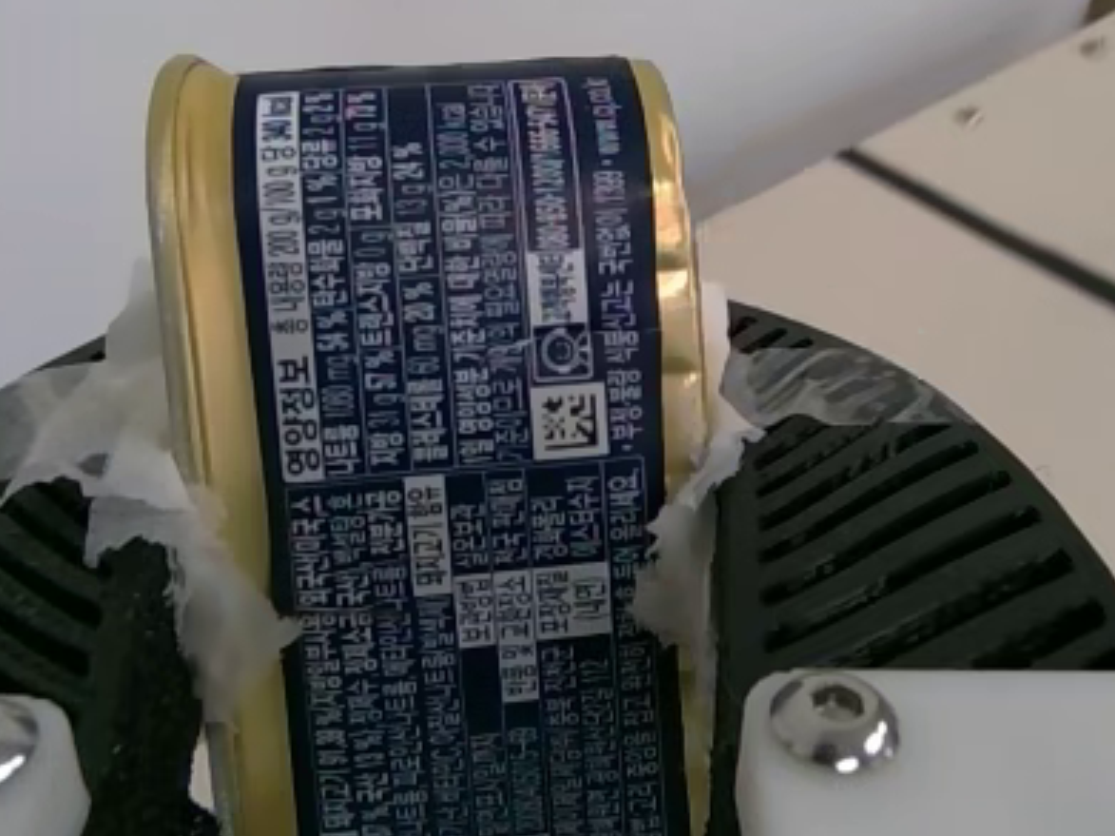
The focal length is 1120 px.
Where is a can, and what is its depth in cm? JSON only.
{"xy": [429, 275], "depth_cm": 9.8}
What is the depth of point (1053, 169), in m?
0.568
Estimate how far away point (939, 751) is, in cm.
6.6
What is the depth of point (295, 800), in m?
0.102
